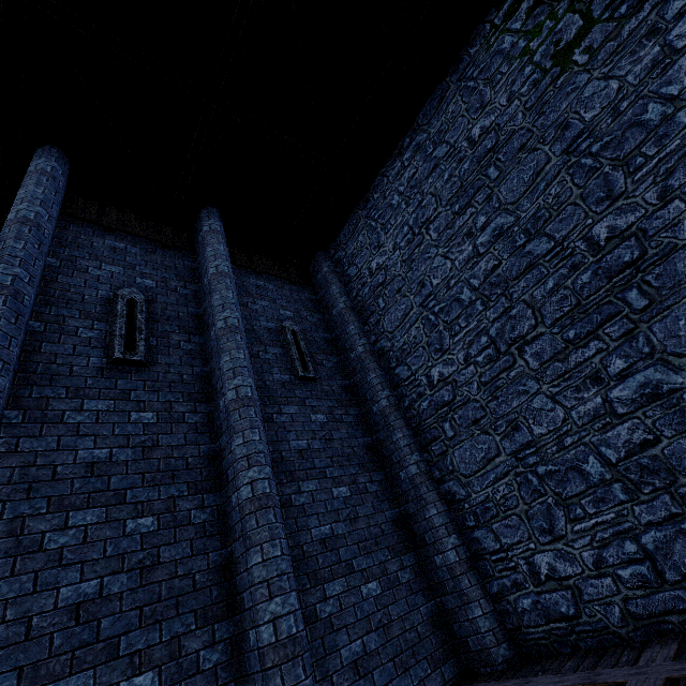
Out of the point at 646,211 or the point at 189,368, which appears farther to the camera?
the point at 189,368

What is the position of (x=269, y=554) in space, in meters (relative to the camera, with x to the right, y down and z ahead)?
(-0.87, 2.51, 4.07)

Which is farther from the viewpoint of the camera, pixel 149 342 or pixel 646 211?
pixel 149 342

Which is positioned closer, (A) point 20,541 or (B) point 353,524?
(A) point 20,541

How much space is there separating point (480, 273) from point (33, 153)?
29.1 ft

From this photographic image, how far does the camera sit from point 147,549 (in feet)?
13.5

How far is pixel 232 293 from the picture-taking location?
6.73 meters

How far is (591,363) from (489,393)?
1.59 metres

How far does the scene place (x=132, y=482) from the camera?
4465 millimetres

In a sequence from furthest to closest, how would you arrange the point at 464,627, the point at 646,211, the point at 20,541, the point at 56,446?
the point at 464,627
the point at 646,211
the point at 56,446
the point at 20,541

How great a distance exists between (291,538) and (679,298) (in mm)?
6139

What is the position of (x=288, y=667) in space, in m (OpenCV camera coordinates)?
(-0.55, 3.30, 3.49)

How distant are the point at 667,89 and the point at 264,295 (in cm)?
789

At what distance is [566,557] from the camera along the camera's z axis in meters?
4.80

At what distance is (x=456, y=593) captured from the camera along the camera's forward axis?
5.60 m

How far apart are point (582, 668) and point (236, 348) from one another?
622 cm

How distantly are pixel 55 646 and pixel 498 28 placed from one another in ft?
37.8

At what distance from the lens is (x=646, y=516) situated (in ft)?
13.9

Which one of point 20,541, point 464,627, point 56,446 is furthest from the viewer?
point 464,627

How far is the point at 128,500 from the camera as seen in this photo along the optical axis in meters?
4.32

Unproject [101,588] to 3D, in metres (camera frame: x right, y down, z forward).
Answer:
(-2.59, 2.64, 3.68)

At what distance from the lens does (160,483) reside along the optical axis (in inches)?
183

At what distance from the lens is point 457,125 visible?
7.38 metres
